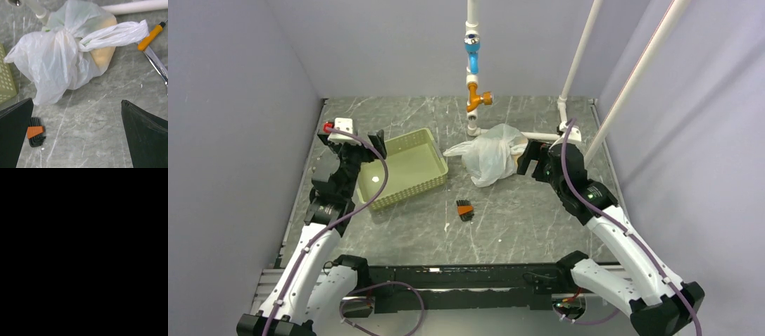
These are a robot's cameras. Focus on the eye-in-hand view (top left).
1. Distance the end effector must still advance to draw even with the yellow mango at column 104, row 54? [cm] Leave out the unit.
18.5
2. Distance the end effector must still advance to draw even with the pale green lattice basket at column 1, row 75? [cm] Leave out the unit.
19.9
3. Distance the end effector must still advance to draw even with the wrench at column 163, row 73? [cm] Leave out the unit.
15.2
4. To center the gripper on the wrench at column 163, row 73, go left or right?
right
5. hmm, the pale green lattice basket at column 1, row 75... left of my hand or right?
left
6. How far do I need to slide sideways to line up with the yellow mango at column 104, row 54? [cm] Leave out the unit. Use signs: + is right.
5.5
